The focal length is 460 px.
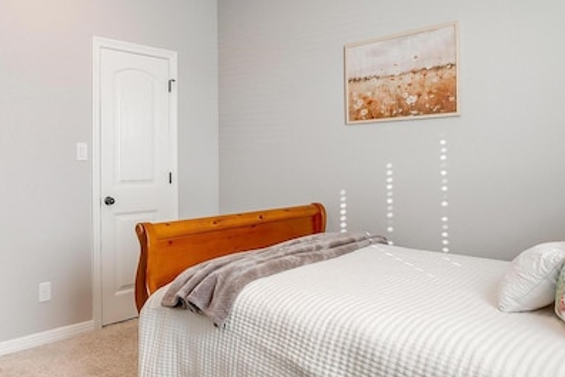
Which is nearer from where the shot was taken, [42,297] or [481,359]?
[481,359]

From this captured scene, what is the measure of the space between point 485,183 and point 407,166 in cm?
45

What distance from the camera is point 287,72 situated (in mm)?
3452

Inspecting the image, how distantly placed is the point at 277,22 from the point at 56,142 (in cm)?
186

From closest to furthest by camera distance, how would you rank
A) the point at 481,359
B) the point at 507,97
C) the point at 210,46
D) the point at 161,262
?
1. the point at 481,359
2. the point at 161,262
3. the point at 507,97
4. the point at 210,46

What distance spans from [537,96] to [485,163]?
0.41m

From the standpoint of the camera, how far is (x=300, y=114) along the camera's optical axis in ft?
11.1

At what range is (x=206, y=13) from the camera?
3.86 m

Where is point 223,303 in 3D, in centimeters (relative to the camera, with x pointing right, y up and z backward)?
(-23, -43, -174)

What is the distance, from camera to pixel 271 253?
219 cm

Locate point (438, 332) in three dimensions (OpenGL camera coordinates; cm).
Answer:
(45, -41, -142)

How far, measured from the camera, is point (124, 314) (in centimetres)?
336

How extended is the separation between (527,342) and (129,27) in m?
3.11

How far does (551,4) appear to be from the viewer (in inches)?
92.7

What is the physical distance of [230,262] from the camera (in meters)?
1.99

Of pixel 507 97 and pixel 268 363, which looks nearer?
pixel 268 363

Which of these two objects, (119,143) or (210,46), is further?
(210,46)

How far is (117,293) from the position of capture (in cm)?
330

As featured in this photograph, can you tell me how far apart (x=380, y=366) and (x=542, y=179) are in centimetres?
154

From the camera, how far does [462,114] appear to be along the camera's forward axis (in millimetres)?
2651

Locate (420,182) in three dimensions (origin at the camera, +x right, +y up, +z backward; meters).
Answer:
(0.80, 0.04, -2.83)

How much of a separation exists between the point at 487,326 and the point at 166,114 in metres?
2.80

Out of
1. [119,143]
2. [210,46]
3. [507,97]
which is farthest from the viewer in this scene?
[210,46]
